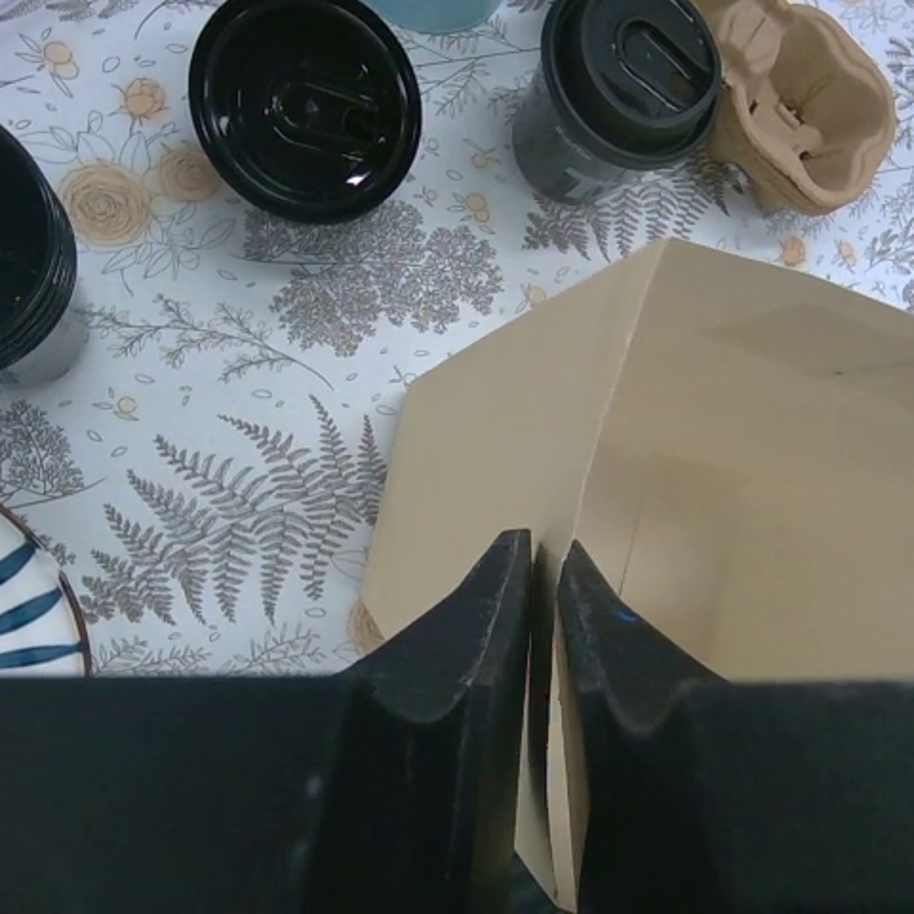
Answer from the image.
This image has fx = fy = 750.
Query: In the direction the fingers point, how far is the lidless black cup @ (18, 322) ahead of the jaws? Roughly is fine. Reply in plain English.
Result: Approximately 4 inches.
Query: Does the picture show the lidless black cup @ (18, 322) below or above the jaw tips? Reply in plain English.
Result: The lidless black cup @ (18, 322) appears above the jaw tips in the picture.
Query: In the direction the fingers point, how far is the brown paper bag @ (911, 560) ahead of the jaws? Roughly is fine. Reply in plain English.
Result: Approximately 3 inches.
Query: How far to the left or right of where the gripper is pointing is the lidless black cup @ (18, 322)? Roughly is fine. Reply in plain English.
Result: 6 inches left.
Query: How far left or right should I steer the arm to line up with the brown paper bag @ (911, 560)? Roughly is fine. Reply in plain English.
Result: Approximately 6 inches right.
